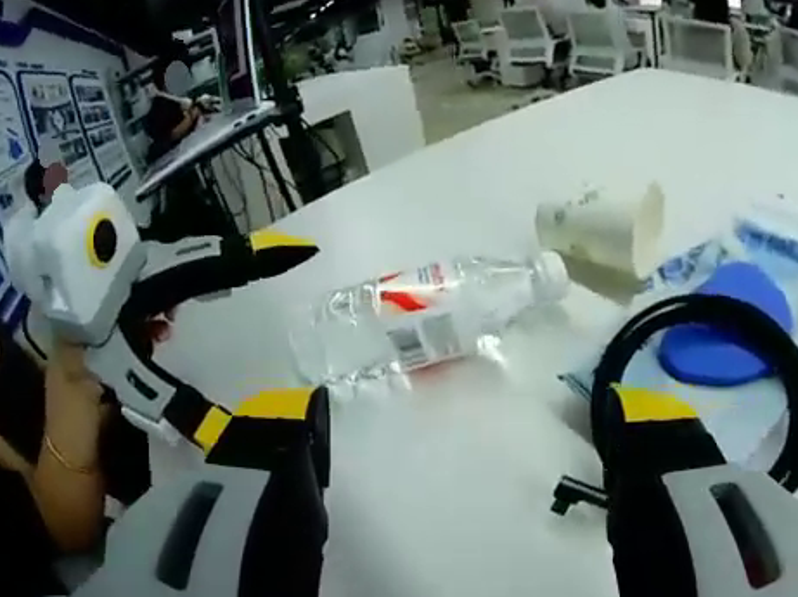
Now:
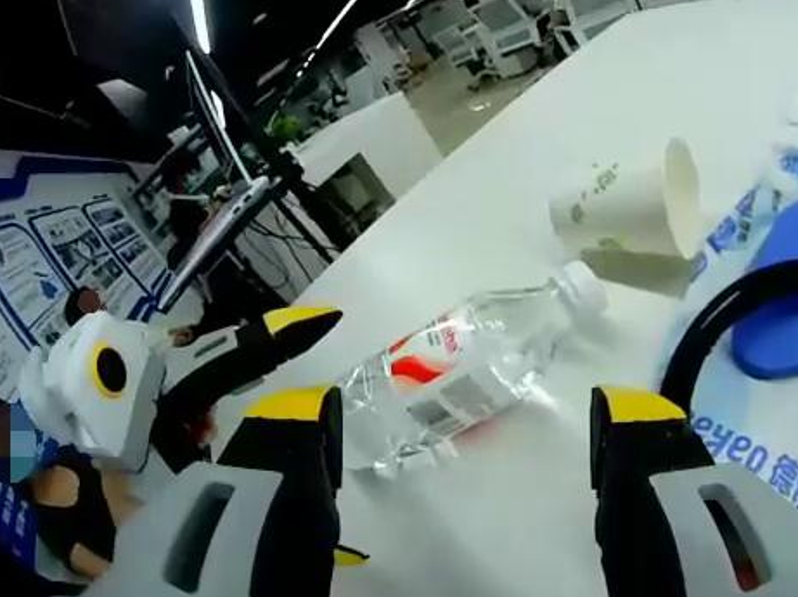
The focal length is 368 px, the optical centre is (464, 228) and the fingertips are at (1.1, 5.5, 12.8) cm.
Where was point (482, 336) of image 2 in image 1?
[467, 286]
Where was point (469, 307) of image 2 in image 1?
[456, 263]
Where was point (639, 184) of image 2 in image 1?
[617, 210]
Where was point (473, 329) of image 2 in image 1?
[461, 278]
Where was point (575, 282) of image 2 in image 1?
[549, 269]
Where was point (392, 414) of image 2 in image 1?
[371, 335]
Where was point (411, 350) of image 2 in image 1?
[401, 283]
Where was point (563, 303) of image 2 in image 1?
[533, 283]
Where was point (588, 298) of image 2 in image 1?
[555, 285]
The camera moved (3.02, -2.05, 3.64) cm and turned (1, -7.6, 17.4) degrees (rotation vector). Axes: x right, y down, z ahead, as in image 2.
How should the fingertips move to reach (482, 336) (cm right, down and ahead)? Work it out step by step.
In image 1: (467, 286)
Lens distortion: small
With the camera's turn undone = (467, 286) rotated by (-1, 7.6, -17.4) degrees = (534, 282)
Parallax in y = 282 − 336 = -54 px
Pixels from centre = 282 − 228 = 54 px
Depth = (focal length × move down − pixels from centre × move ahead) / parallax = (368 × (-2.05) − 54 × 3.64) / (-54) = (-754.4 − 196.56) / (-54) = -950.96 / (-54) = 17.6 cm
Right of the camera ≈ 0.9 cm
Down from the camera ≈ 5.4 cm
Offset = (right, down, depth) − fingertips = (0.9, 5.4, 17.6) − (1.1, 5.5, 12.8) = (-0.2, -0.1, 4.8) cm
Is that point where the fingertips would close? no
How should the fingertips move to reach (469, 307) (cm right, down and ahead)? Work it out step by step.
In image 1: (456, 263)
Lens distortion: small
With the camera's turn undone = (456, 263) rotated by (-1, 7.6, -17.4) degrees = (516, 263)
Parallax in x = 516 − 469 = 47 px
Pixels from centre = 516 − 464 = 52 px
Depth = (focal length × move right − pixels from centre × move ahead) / parallax = (368 × 3.02 − 52 × 3.64) / 47 = (1111.36 − 189.28) / 47 = 922.08 / 47 = 19.6 cm
Right of the camera = (x − centre x) × depth / focal length = (469 − 464) × 19.6 / 368 = 0.3 cm
Down from the camera = (y − centre y) × depth / focal length = (307 − 228) × 19.6 / 368 = 4.2 cm
Offset = (right, down, depth) − fingertips = (0.3, 4.2, 19.6) − (1.1, 5.5, 12.8) = (-0.8, -1.3, 6.8) cm
Is that point where the fingertips would close? no
